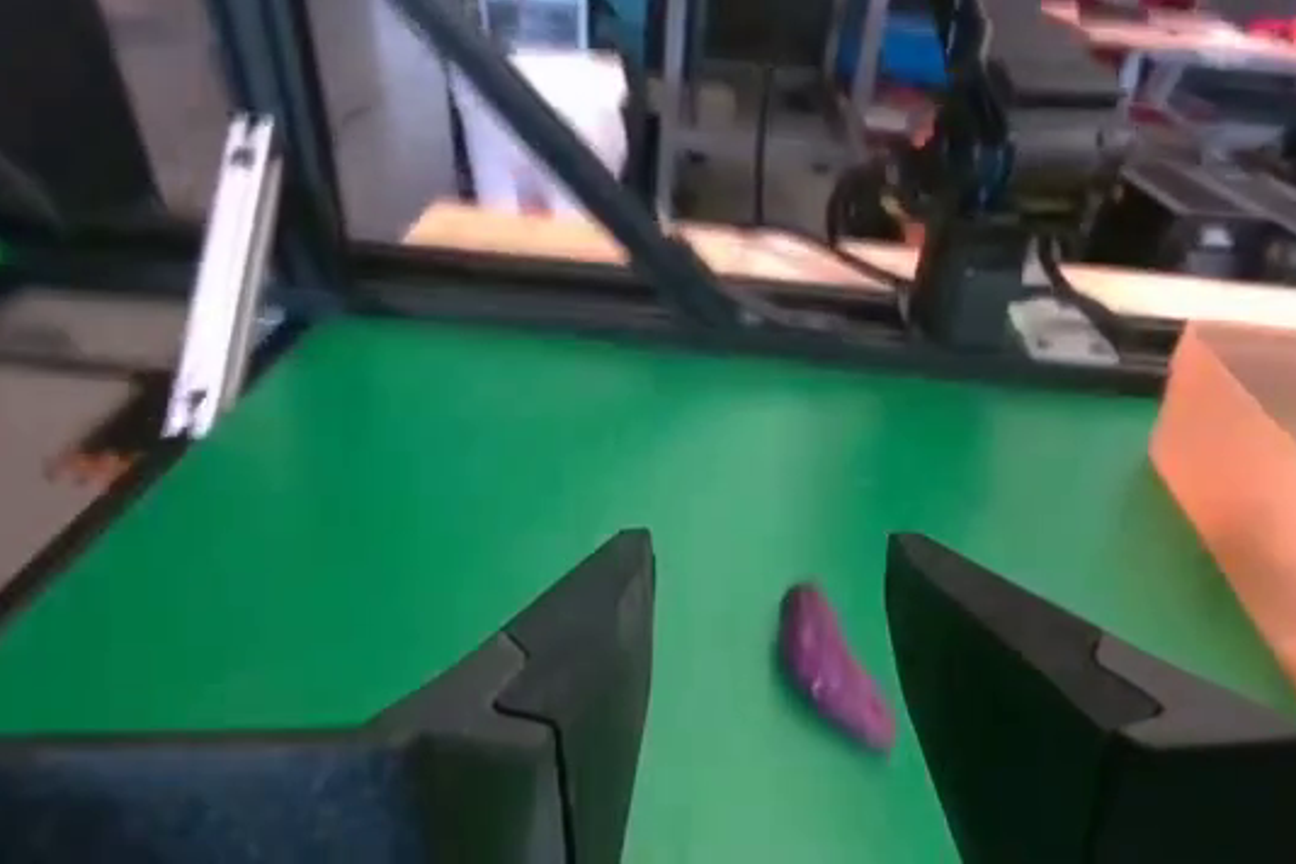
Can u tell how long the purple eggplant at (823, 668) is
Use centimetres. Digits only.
5.6

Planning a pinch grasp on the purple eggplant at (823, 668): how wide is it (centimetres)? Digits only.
2.1

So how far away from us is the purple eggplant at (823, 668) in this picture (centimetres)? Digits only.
25.2

